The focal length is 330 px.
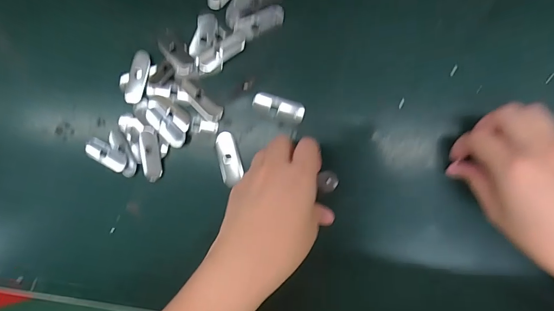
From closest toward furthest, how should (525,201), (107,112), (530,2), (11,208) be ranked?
(525,201) < (530,2) < (107,112) < (11,208)

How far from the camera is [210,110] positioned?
12.95 inches

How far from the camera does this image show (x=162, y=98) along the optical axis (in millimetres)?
338

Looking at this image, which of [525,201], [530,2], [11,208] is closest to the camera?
[525,201]

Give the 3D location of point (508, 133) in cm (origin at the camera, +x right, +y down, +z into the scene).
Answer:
(16.6, -1.6, 23.2)

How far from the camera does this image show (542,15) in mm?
284

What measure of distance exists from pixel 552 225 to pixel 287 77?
0.768 feet

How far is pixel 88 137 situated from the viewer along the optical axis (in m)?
0.353

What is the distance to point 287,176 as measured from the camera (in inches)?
9.43

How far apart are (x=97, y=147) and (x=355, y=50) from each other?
28.1 cm

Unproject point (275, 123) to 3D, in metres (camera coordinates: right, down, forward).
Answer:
(-0.002, -0.031, 0.320)

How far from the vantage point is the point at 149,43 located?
0.339 meters

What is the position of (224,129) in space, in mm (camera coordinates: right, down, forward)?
(-52, -26, 328)

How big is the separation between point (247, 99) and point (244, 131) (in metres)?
0.032

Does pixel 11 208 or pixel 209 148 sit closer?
pixel 209 148

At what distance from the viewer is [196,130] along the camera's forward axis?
1.092ft

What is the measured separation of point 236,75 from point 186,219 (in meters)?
0.152

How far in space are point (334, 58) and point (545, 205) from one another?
210 millimetres

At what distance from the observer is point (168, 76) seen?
0.336 metres

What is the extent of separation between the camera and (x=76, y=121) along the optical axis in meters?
0.358

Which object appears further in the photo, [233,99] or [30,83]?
[30,83]

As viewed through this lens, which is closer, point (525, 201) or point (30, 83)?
point (525, 201)

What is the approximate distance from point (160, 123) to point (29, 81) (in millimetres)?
164
